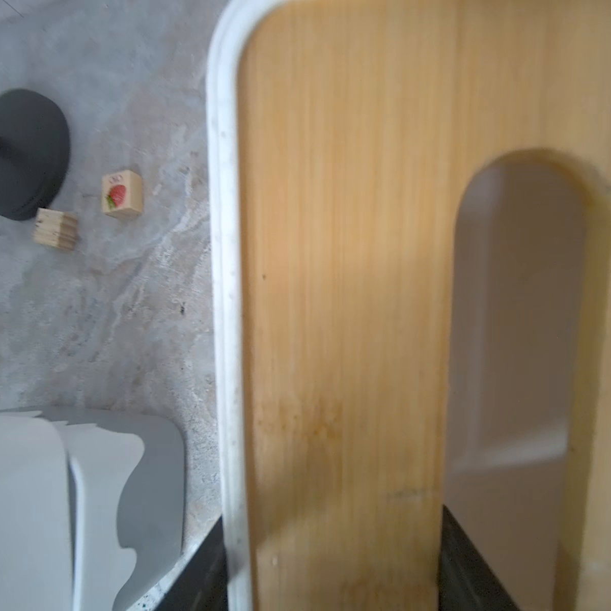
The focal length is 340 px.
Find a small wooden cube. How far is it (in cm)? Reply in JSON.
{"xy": [124, 183], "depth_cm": 28.8}
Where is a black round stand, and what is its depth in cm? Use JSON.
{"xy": [19, 138], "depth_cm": 32.3}
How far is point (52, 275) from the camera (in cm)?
32.5
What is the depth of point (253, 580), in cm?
7.9
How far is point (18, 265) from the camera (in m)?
0.338
